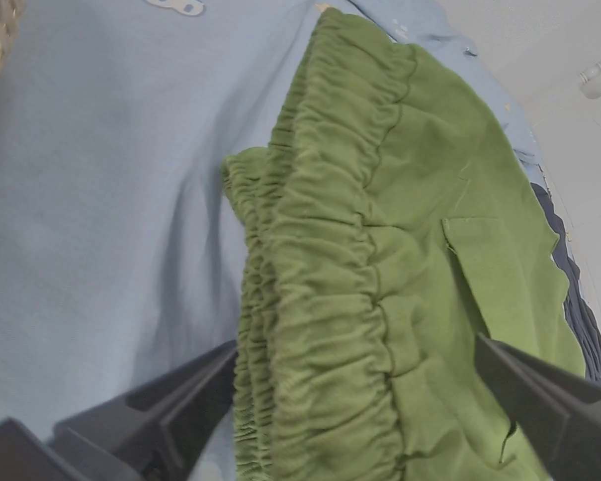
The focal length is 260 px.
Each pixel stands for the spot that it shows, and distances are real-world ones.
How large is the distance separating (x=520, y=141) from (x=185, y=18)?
76.6 cm

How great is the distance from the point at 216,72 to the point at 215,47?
0.98 inches

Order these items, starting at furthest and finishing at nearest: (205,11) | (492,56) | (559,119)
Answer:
1. (492,56)
2. (559,119)
3. (205,11)

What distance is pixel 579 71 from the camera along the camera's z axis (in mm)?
585

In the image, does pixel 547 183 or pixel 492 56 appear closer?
pixel 547 183

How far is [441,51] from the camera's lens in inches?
13.68

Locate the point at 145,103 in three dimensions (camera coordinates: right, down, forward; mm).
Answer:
(-70, -56, 98)

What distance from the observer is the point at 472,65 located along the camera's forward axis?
40.4 cm

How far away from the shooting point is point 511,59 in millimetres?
998

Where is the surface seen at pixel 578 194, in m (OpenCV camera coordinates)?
(1.021, -0.150, 0.592)

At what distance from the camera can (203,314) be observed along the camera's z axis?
84 millimetres

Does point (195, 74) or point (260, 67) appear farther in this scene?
point (260, 67)

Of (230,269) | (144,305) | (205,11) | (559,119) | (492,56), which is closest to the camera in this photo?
(144,305)

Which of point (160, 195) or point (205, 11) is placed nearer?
point (160, 195)

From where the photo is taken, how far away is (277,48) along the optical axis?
153 mm

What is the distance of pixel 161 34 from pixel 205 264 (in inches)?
5.06

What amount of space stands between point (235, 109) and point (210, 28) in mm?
74

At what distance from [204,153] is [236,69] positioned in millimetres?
65

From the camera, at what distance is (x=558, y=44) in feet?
2.263

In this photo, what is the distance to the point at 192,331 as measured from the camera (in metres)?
0.080

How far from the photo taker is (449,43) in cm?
35.9

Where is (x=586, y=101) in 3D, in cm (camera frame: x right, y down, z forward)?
(117.4, -57.9, 55.3)

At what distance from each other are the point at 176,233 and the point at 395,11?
473 mm
